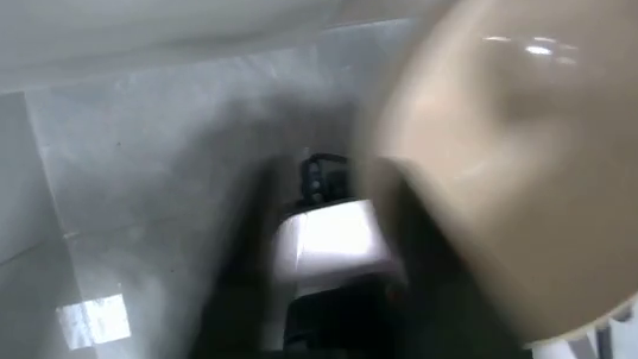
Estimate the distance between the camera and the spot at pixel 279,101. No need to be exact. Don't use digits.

sixty-two centimetres

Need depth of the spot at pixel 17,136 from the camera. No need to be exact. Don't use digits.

fifty-three centimetres

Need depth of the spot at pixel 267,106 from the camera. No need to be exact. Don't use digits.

sixty-one centimetres

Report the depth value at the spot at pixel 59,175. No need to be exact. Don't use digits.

fifty-eight centimetres

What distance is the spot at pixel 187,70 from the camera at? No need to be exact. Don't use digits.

fifty-nine centimetres

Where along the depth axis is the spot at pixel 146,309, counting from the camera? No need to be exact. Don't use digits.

sixty-four centimetres

